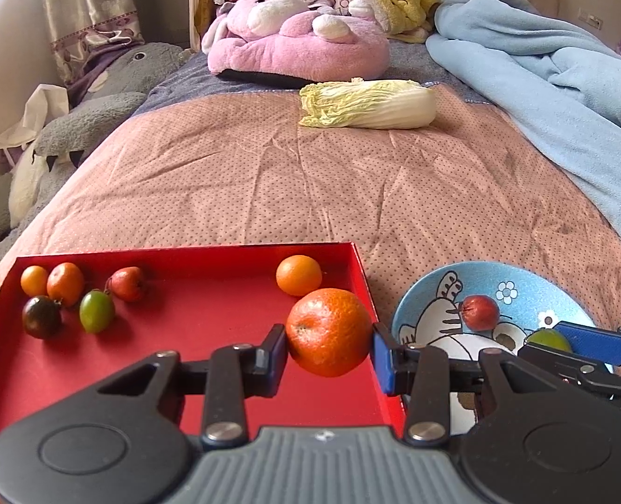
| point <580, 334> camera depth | 6 inches |
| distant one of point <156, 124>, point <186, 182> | point <156, 124> |
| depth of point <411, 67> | 30 inches |
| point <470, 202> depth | 15 inches |
